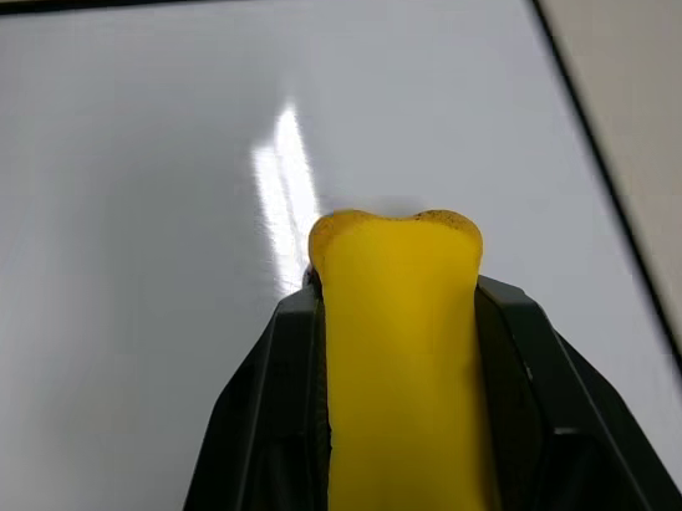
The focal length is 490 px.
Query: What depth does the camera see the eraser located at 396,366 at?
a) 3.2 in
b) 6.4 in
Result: a
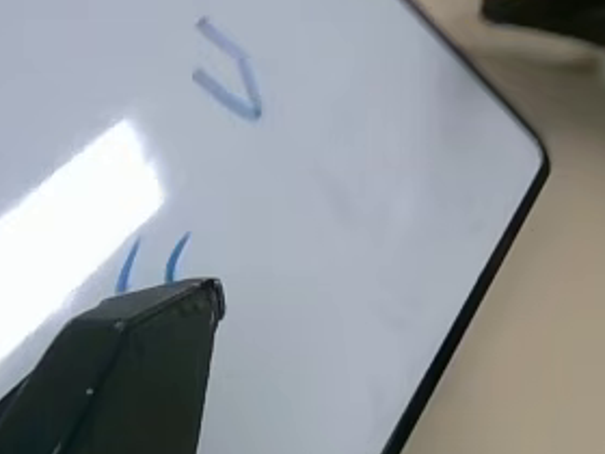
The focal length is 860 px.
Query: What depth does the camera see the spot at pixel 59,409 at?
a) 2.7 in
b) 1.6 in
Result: a
